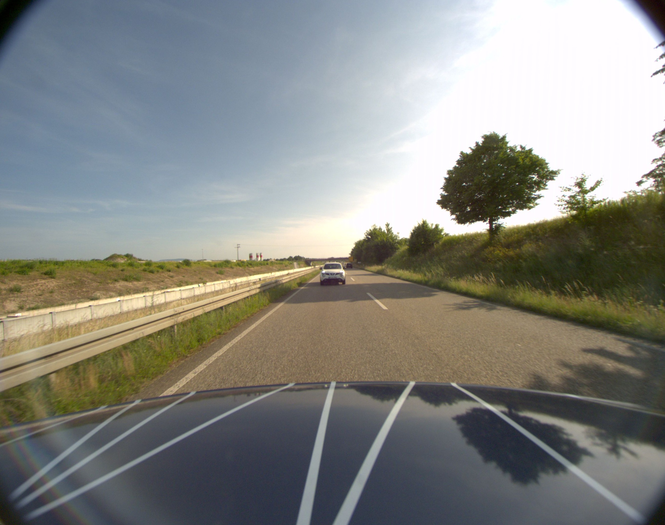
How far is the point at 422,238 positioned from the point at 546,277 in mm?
21509

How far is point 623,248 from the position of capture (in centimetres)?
906

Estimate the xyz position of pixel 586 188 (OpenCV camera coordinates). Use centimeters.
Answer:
(1215, -370, 1123)

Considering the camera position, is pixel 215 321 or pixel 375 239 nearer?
pixel 215 321

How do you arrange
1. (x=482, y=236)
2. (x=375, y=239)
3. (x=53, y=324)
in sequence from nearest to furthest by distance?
(x=53, y=324)
(x=482, y=236)
(x=375, y=239)

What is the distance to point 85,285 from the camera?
131 ft

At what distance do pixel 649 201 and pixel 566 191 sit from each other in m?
2.73

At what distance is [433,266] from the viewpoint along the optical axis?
74.6 feet

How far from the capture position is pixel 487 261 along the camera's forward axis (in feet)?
51.0

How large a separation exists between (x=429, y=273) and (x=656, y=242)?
13504 millimetres

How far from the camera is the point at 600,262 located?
8.76m

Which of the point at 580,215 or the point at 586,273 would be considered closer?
the point at 586,273

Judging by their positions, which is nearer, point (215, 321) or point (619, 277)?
point (215, 321)

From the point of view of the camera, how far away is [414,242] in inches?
1295

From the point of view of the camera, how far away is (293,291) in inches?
541

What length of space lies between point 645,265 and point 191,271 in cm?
8437

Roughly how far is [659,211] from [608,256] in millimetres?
3645

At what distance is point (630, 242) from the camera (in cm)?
912

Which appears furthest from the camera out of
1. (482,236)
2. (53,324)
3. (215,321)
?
(482,236)

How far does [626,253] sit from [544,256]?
2343mm

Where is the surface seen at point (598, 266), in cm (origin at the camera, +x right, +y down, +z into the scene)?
(997, 4, 880)

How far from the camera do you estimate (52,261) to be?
137ft

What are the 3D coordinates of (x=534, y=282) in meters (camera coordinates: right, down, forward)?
(8.96, 0.77, 10.44)
